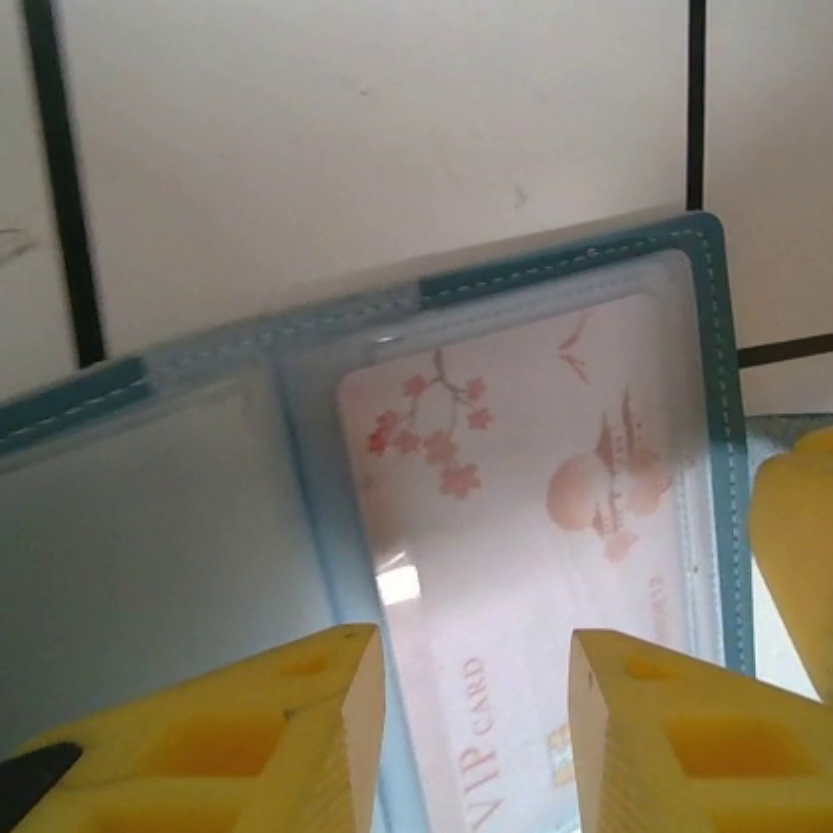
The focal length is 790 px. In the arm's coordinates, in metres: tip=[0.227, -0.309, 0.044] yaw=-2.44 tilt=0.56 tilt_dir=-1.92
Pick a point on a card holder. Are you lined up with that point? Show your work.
Card holder: at (64, 551)
Where the gripper would land: (377, 566)
Offset right in the picture ≈ -0.043 m
Offset up in the picture ≈ 0.010 m
Picture right, in the arm's axes = (cos(yaw), sin(yaw)) = (cos(-2.44), sin(-2.44)) = (-0.764, -0.645)
Picture up, in the arm's axes = (-sin(yaw), cos(yaw)) = (0.645, -0.764)
Move = offset right * picture right + offset up * picture up = -0.043 * (-0.764, -0.645) + 0.010 * (0.645, -0.764) = (0.039, 0.020) m
Target = tip + move = (0.227, -0.309) + (0.039, 0.020) = (0.266, -0.289) m
Distance to move = sqrt(0.039^2 + 0.020^2) = 0.044 m
Lined up (within 0.02 m)? 0.044 >= 0.02, so no
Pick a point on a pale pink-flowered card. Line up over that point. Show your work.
Pale pink-flowered card: at (515, 452)
Where the gripper would land: (377, 566)
Offset right in the picture ≈ 0.024 m
Offset up in the picture ≈ 0.015 m
Picture right, in the arm's axes = (cos(yaw), sin(yaw)) = (cos(-2.44), sin(-2.44)) = (-0.764, -0.645)
Picture up, in the arm's axes = (-sin(yaw), cos(yaw)) = (0.645, -0.764)
Move = offset right * picture right + offset up * picture up = 0.024 * (-0.764, -0.645) + 0.015 * (0.645, -0.764) = (-0.009, -0.027) m
Target = tip + move = (0.227, -0.309) + (-0.009, -0.027) = (0.218, -0.336) m
Distance to move = sqrt((-0.009)^2 + (-0.027)^2) = 0.028 m
Already lined up (within 0.02 m)? 0.028 >= 0.02, so no
